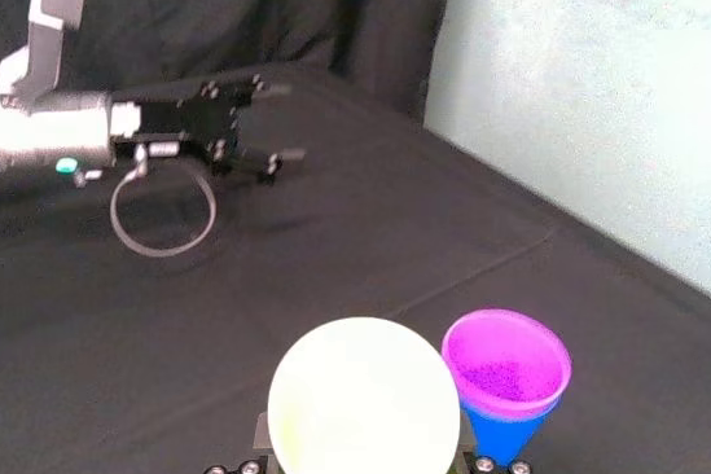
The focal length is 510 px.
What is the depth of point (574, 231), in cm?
51.0
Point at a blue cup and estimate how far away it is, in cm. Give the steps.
Location: (505, 433)
Edge pixels: (489, 310), (533, 434)
Size in pixels = sqrt((533 - 489)^2 + (434 - 310)^2) = 132 px
True size ≈ 6.9 cm
Distance from the camera = focal length * true size / size in pixels = 510 * 6.9 / 132 = 26.7 cm
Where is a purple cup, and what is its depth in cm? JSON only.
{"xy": [507, 359], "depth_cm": 30.3}
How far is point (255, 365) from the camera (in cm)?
37.5
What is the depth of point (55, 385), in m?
0.358
